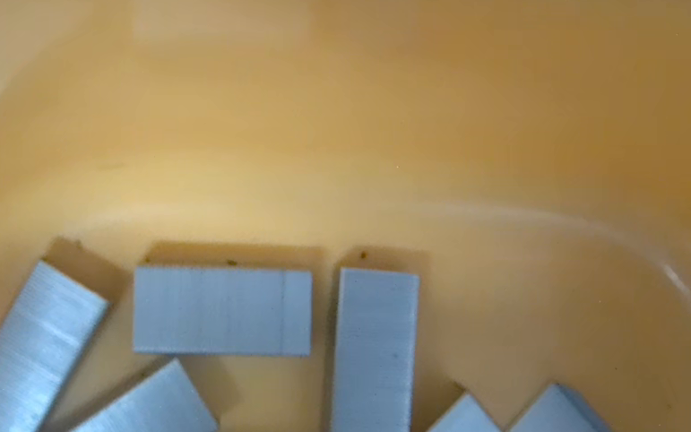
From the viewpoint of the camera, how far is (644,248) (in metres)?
0.109

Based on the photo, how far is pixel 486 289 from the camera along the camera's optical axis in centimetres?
10.4

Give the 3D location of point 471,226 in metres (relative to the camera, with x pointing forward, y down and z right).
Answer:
(0.103, 0.002, 0.019)

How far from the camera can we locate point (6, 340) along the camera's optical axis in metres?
0.081

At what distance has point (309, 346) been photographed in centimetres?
9.3

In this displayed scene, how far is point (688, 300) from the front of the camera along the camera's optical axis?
0.112m

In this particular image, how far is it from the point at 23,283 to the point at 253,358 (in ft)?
0.121

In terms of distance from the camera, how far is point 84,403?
0.292 ft

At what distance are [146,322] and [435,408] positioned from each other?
4.8 cm

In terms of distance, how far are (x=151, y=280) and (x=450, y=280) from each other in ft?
0.157

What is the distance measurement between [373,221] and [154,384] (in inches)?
1.63

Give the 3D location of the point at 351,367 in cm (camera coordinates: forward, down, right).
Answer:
(9.4, 2.2, 0.0)

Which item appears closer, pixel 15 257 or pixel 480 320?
pixel 15 257

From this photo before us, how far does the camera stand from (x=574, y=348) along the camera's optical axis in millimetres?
108

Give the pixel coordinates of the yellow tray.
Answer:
[243, 59]

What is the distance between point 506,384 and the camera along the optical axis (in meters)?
0.105
